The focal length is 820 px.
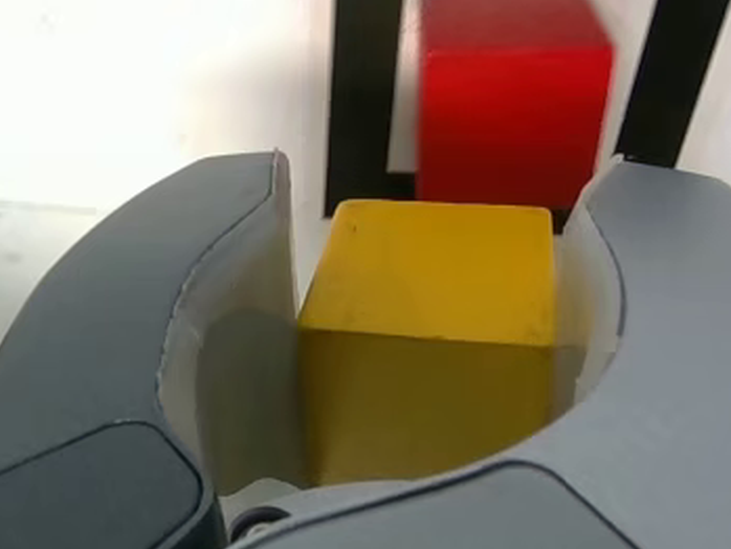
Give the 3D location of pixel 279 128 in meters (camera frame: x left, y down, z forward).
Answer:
(0.025, -0.041, 0.229)

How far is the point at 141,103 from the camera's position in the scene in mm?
225

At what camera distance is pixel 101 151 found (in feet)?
0.770

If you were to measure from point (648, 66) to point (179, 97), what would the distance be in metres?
0.126

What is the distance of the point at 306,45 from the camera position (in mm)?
214

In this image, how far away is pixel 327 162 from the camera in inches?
9.28

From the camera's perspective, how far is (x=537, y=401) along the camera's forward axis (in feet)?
0.403

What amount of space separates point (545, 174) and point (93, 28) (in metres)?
0.124

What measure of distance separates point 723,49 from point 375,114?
0.295 ft

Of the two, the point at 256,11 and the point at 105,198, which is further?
the point at 105,198

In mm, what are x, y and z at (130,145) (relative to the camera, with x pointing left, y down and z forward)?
(69, -38, 234)

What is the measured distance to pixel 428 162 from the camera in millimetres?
189

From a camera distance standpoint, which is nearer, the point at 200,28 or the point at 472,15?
the point at 472,15

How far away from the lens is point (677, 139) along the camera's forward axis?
23.0 centimetres

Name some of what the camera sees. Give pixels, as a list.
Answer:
- yellow cube (434, 330)

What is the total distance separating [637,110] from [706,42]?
0.023 metres

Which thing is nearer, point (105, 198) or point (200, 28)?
point (200, 28)

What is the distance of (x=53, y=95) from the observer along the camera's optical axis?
0.224 meters
